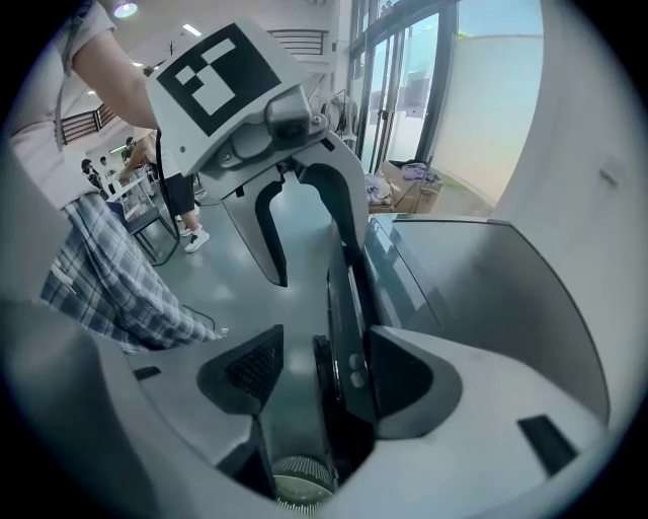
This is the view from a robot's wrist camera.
Input: I'd like the distance from the camera to the spot at (x=316, y=231). Give it in centimeters.
Output: 152.6 cm.
Input: Which object, the spot at (x=278, y=144) or the spot at (x=288, y=338), has more distance to the camera?
Output: The spot at (x=288, y=338).
Input: Checking: how far is the spot at (x=301, y=151) from my camera right now in centimeters?
Output: 11.3 cm.
Input: Would you say the spot at (x=338, y=162) sits under 5 cm away from the camera? Answer yes or no.
Output: No.
Input: Would you say the spot at (x=226, y=128) is behind the spot at (x=456, y=289), depth-wise, from the camera's view? Answer yes or no.
Output: No.
